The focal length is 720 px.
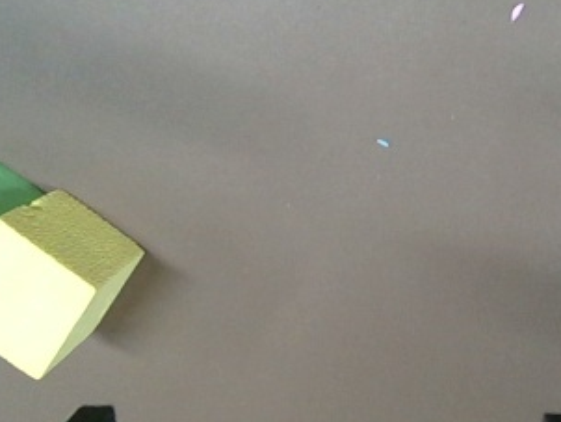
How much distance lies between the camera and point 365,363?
0.40 meters

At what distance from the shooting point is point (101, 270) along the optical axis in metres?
0.37

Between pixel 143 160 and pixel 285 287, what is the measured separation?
0.10 meters

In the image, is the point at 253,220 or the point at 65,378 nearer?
the point at 253,220

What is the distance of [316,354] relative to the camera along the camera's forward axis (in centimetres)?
40.6

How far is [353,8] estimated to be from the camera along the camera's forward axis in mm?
347

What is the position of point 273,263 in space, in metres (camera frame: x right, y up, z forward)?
(-0.003, -0.028, 0.396)

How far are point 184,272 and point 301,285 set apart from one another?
0.217ft

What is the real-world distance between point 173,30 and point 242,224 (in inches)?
4.20

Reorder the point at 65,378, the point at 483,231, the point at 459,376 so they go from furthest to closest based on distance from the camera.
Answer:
the point at 65,378, the point at 459,376, the point at 483,231

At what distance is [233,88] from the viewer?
0.37m

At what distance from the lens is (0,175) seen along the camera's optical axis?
409 millimetres

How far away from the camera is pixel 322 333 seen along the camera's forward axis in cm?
40.1

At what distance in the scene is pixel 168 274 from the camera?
414 mm

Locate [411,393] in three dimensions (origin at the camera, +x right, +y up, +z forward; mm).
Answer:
(73, -101, 399)

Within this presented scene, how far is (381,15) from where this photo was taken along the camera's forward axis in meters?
0.34

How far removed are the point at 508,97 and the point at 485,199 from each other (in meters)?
0.05

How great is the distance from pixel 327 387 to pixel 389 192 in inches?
4.71

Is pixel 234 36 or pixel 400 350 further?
pixel 400 350

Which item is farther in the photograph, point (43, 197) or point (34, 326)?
point (43, 197)

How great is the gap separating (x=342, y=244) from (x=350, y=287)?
0.02 m

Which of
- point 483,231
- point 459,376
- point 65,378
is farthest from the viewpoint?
point 65,378

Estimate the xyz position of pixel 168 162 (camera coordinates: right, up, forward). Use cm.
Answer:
(-5.9, 2.6, 39.5)
